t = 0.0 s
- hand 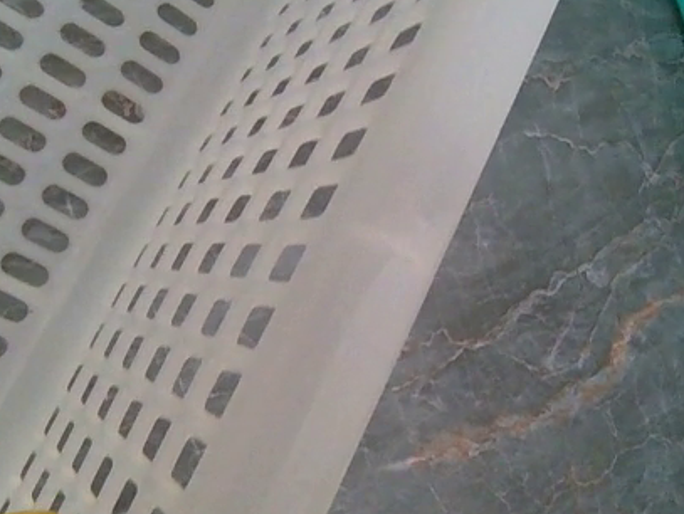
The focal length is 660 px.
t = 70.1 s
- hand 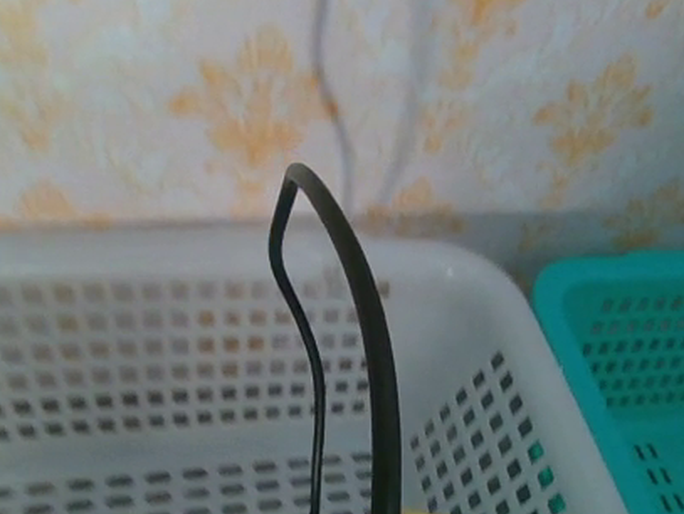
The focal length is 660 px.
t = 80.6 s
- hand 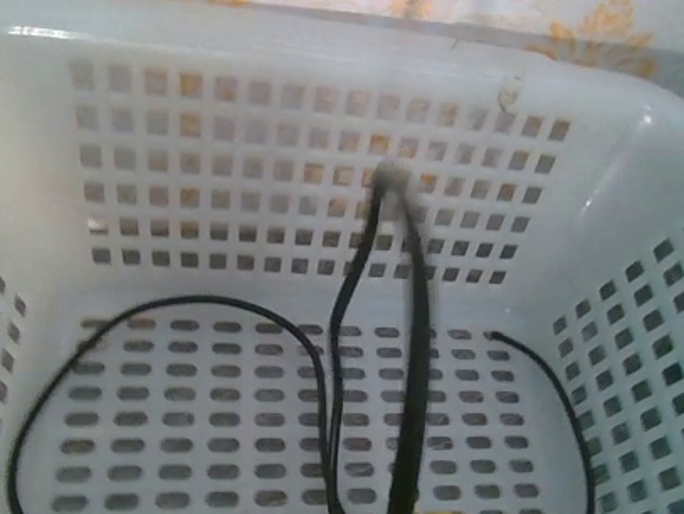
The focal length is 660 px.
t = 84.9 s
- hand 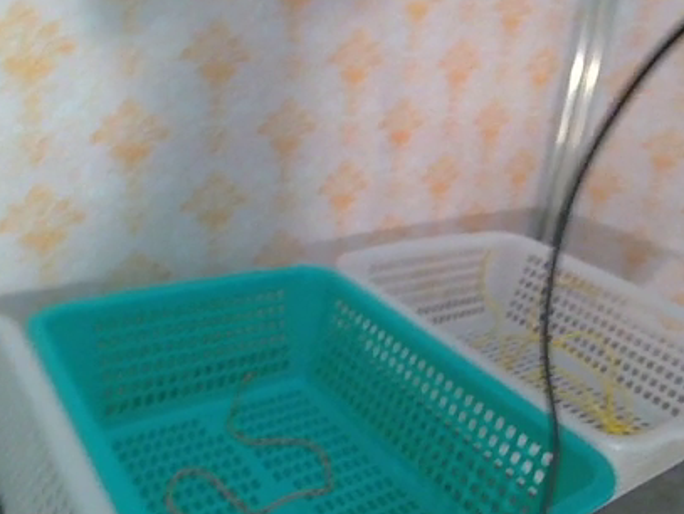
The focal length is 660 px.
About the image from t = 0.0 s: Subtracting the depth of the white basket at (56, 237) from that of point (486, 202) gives 48 millimetres.
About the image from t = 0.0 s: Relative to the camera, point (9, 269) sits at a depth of 163 millimetres.
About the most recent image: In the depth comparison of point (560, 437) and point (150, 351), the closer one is point (560, 437).
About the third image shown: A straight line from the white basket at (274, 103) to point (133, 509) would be 137 millimetres long.
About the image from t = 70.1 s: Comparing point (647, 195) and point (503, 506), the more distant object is point (647, 195).
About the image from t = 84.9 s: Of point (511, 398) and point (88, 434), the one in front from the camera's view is point (88, 434).
